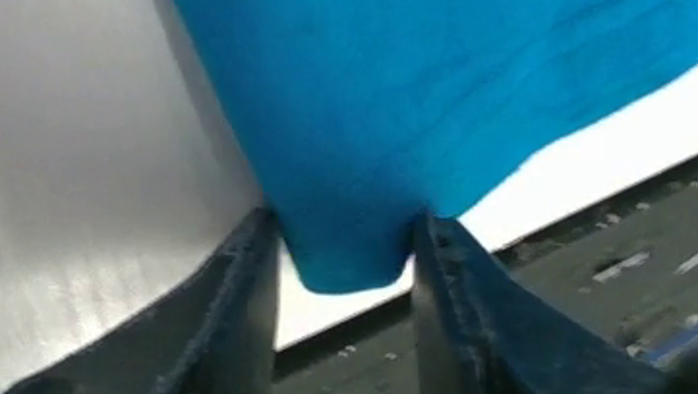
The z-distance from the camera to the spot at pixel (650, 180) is 21 centimeters.
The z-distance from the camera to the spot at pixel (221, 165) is 14 centimeters.
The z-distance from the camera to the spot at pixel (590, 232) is 21 centimeters.
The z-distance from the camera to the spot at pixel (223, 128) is 14 centimeters.
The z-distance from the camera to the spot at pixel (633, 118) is 19 centimeters.
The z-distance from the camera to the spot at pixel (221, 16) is 12 centimeters.
